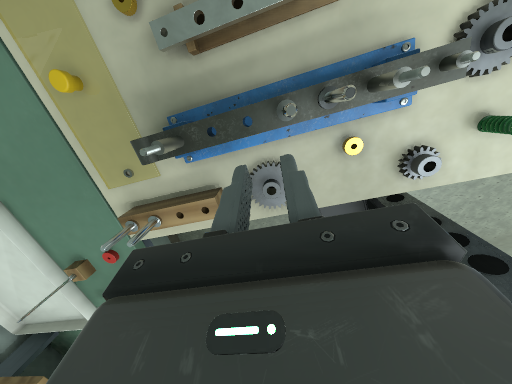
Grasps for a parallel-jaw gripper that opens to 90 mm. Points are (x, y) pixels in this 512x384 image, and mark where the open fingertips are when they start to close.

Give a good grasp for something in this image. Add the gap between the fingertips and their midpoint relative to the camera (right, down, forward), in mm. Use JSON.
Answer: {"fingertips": [[342, 159], [360, 130]], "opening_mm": 49, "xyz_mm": [152, -75, 290]}

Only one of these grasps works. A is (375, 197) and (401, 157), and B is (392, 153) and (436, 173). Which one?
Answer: B

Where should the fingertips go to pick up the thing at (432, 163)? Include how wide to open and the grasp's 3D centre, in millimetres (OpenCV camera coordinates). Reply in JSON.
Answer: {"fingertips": [[401, 182], [432, 139]], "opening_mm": 73, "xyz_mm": [255, -48, 288]}

